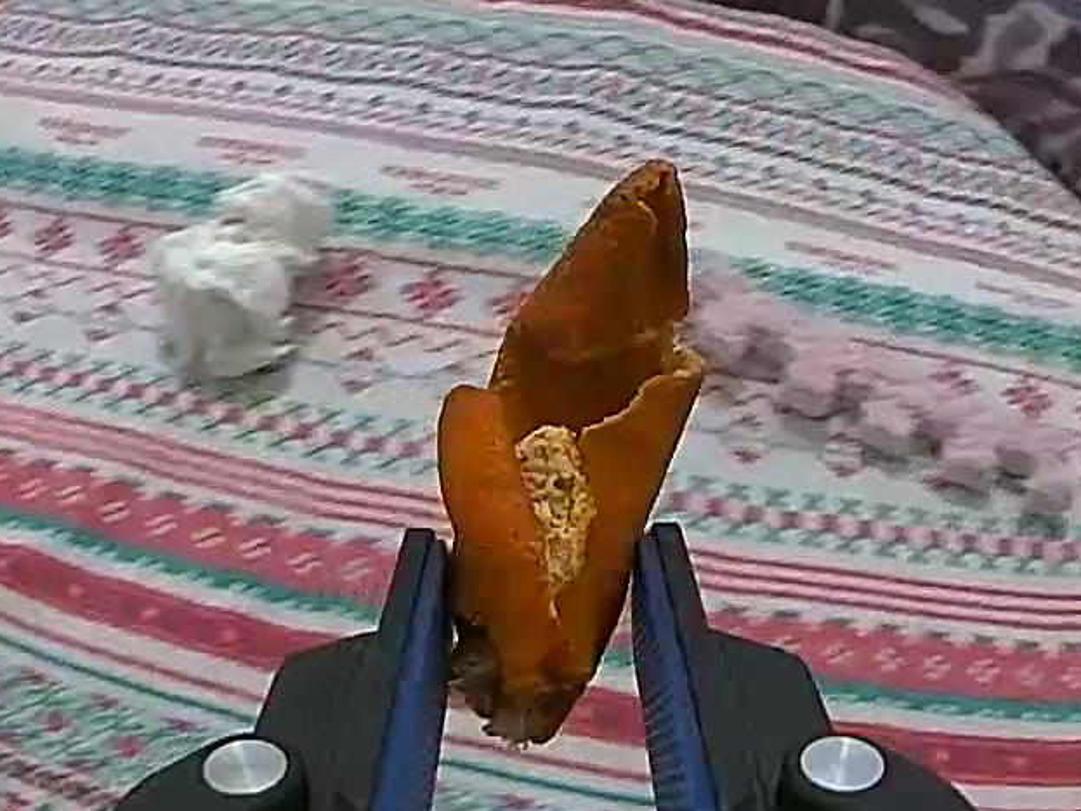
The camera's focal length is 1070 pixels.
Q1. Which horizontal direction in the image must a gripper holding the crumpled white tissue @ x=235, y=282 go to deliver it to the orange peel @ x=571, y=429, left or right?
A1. right

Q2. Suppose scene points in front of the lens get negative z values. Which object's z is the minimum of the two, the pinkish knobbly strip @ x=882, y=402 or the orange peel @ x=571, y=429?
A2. the pinkish knobbly strip

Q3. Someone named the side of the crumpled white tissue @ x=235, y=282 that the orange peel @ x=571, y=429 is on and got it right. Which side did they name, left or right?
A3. right

